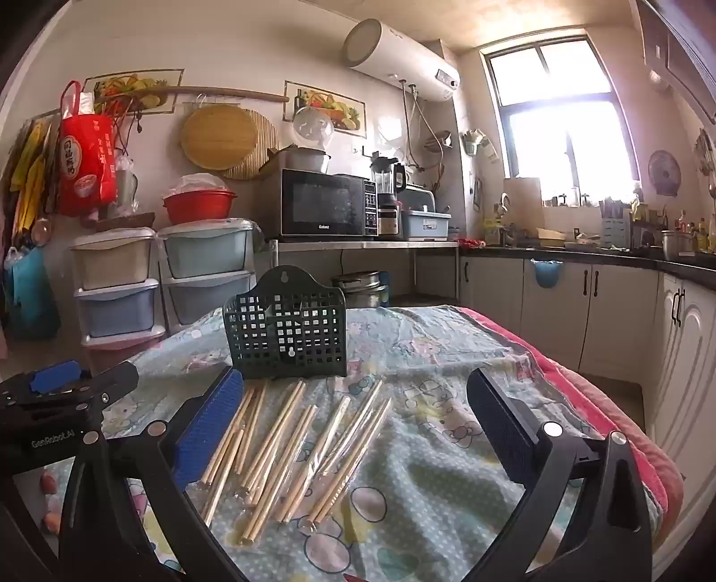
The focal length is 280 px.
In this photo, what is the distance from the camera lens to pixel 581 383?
0.910 ft

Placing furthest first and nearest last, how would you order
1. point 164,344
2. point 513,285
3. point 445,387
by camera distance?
1. point 513,285
2. point 164,344
3. point 445,387

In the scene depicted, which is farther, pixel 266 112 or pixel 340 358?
pixel 266 112

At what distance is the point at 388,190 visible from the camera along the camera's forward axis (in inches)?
50.79

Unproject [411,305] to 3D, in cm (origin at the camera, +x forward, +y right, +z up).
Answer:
(153.6, 32.1, -6.1)

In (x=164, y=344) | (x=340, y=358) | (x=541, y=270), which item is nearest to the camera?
(x=340, y=358)

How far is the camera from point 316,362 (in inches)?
15.39

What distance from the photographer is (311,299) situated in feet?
1.447

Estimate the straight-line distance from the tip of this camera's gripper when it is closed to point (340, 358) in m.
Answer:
0.272

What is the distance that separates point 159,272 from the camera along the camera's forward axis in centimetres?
76.2

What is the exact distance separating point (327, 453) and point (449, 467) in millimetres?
110

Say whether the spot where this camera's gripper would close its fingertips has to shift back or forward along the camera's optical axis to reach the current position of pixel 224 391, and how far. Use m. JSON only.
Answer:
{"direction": "back", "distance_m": 0.035}

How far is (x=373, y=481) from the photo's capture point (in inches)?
7.16

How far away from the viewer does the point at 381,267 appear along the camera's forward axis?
1743 mm

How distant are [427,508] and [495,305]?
1542mm

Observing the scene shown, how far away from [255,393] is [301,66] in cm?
174.1

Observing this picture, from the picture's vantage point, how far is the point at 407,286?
189.2 cm

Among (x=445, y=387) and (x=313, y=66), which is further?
(x=313, y=66)

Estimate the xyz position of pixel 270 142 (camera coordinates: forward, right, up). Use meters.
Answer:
(1.181, -0.421, 0.758)

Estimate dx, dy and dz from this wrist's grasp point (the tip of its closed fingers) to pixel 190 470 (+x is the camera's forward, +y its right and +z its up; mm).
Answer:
(-69, -51, -17)

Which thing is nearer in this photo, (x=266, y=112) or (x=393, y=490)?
(x=393, y=490)

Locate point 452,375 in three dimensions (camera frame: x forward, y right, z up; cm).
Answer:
(36.0, 13.7, -11.5)

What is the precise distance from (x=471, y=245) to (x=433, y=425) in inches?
57.94

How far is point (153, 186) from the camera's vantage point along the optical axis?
892 millimetres

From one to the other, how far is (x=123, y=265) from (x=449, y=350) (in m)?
0.954

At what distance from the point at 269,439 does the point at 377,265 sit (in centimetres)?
153.7

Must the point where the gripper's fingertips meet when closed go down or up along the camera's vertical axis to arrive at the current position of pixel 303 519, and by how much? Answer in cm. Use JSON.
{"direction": "down", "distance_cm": 12.3}
